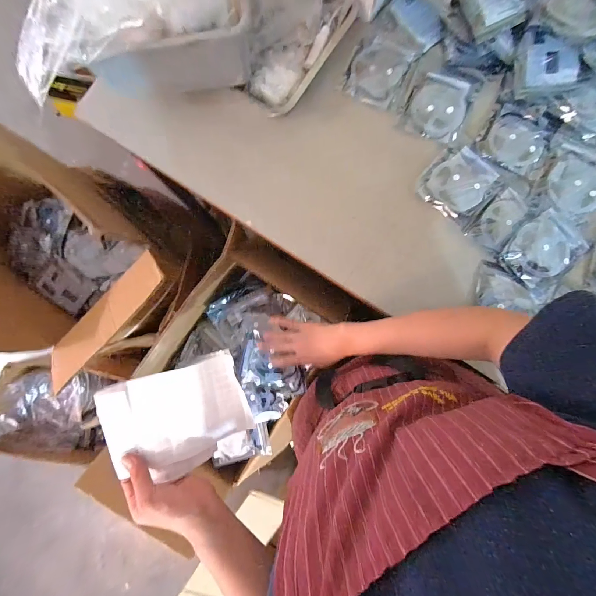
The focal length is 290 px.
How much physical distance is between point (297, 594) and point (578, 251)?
66.7cm

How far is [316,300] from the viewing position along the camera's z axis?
0.607 metres

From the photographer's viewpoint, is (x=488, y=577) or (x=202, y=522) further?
(x=202, y=522)

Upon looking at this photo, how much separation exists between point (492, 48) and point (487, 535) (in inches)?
29.95

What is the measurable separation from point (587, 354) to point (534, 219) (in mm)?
359

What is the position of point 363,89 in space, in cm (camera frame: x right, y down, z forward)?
(12.9, -41.0, 58.2)

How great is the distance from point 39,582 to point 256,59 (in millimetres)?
2375

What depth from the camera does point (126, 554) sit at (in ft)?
4.309

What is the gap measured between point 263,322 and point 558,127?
2.311 ft

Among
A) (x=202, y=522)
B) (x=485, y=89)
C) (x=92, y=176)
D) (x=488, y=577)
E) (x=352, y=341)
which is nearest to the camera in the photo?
(x=488, y=577)

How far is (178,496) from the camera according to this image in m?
0.369

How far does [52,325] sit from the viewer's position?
72.3 cm

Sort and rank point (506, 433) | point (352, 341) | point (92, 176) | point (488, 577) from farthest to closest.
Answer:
point (92, 176) → point (352, 341) → point (506, 433) → point (488, 577)

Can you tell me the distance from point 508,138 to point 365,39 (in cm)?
34.2

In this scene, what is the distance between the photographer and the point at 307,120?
603mm

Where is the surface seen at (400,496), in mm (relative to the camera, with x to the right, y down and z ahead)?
(72, 141, 209)

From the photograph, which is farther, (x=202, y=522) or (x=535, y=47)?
(x=535, y=47)

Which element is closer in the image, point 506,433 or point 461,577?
point 461,577

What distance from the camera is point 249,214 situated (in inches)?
28.32

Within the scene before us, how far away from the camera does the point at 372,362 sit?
561 millimetres

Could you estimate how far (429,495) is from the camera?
7.77 inches

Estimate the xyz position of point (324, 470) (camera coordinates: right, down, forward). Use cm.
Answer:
(2.5, 16.5, 28.1)

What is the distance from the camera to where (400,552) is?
18.3 centimetres
